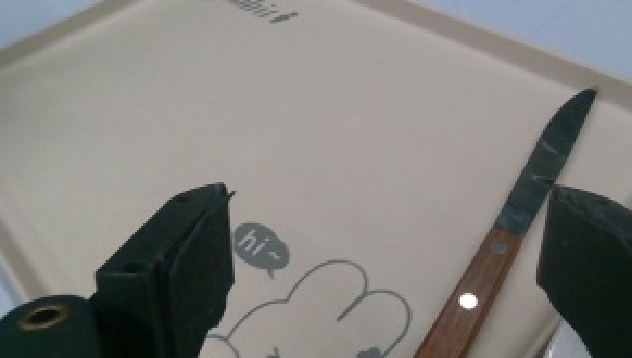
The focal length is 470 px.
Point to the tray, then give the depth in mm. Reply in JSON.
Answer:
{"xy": [18, 107], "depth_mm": 317}

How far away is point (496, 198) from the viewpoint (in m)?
0.202

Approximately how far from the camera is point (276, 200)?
8.86 inches

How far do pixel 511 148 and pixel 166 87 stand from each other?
0.682ft

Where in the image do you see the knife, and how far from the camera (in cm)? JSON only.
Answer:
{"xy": [483, 296], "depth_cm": 16.5}

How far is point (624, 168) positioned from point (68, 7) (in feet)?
1.372

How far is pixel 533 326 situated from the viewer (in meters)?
0.160

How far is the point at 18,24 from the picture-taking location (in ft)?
1.310

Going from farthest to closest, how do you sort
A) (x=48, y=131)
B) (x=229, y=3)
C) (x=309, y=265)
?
(x=229, y=3) → (x=48, y=131) → (x=309, y=265)

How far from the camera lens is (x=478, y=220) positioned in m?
0.197

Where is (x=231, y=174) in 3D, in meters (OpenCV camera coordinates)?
(-0.042, -0.002, 0.242)

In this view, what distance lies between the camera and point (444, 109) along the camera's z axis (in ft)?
0.807

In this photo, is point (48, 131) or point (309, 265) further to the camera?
point (48, 131)

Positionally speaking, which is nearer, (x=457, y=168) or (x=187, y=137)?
(x=457, y=168)

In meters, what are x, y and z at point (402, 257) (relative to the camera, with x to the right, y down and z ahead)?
(0.036, 0.032, 0.192)

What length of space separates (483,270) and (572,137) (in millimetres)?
87

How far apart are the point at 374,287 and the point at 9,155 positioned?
0.229 m

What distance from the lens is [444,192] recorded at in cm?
21.0

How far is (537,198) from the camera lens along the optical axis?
0.637 ft
